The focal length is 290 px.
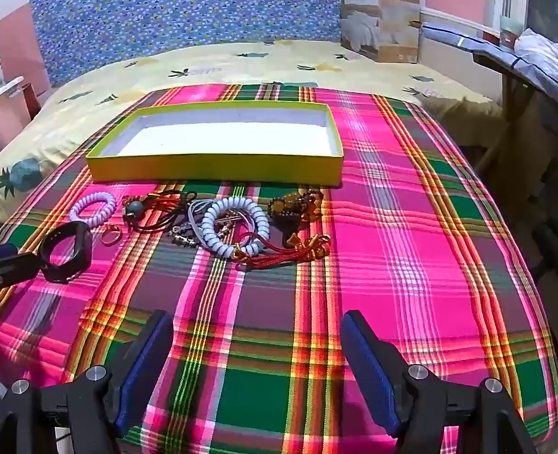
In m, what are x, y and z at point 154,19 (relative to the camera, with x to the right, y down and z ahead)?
(-0.614, -1.104, 1.092)

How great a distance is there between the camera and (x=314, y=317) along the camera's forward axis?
0.568ft

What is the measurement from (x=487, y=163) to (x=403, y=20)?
0.900m

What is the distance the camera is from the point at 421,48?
1238 mm

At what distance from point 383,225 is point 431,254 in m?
0.051

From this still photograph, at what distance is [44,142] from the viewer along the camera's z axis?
53.4cm

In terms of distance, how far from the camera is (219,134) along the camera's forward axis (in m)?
0.354

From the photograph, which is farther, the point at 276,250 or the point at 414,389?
the point at 276,250

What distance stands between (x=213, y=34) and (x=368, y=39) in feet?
2.748

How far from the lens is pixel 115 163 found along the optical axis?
0.867 feet

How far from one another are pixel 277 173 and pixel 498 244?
0.793ft

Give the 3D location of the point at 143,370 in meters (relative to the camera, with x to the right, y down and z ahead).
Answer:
(-0.042, 0.045, 0.074)

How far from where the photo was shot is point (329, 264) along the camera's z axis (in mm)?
207

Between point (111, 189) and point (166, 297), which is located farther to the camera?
point (111, 189)

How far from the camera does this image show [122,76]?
98.0 centimetres

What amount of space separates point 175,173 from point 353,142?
0.739 feet

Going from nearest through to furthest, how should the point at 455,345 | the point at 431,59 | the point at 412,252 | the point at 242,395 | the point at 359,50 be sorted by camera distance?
the point at 242,395, the point at 455,345, the point at 412,252, the point at 431,59, the point at 359,50

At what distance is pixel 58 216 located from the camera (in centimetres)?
24.0

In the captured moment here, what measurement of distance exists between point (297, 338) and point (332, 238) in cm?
9.3

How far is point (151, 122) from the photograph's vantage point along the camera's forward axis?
379 mm

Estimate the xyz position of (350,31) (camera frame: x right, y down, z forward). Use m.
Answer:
(0.446, -1.146, 1.352)

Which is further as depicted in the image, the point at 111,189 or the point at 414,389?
the point at 111,189

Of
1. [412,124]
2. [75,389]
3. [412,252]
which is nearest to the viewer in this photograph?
[75,389]
